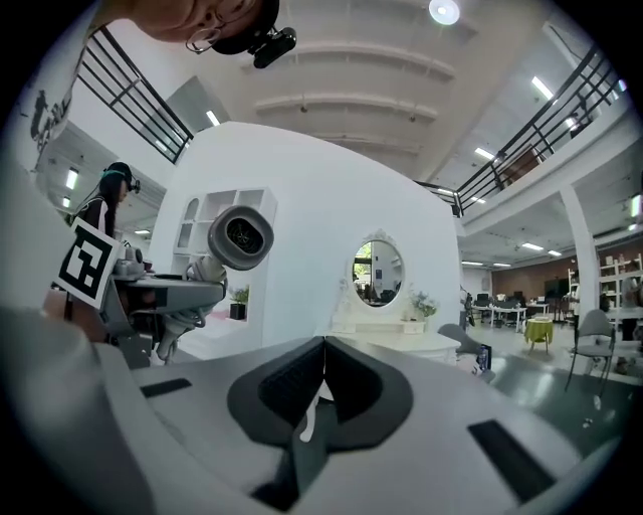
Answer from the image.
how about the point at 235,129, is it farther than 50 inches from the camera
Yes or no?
Yes

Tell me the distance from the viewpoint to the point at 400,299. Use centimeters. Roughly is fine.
117 centimeters

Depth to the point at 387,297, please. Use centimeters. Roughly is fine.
122 centimeters

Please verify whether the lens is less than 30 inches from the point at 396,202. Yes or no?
No

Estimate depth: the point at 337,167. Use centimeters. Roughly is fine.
147 centimeters

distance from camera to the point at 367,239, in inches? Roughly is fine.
50 inches

